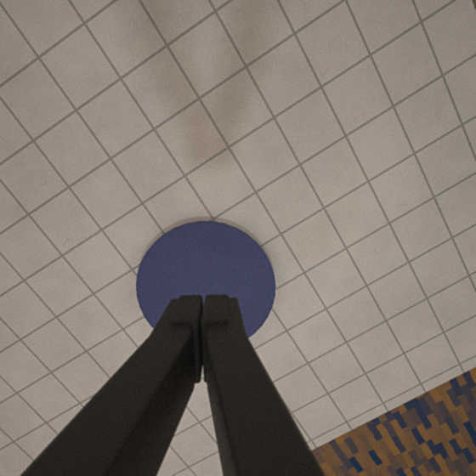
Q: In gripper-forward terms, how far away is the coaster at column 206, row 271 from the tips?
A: 80 millimetres
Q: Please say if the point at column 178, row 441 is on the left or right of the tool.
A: Left
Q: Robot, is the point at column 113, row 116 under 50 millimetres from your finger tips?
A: No
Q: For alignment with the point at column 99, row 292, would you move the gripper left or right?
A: Left
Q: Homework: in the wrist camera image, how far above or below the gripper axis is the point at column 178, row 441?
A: Down: 148 millimetres
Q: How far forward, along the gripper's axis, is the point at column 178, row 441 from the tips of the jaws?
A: 80 millimetres
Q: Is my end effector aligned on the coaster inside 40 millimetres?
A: Yes
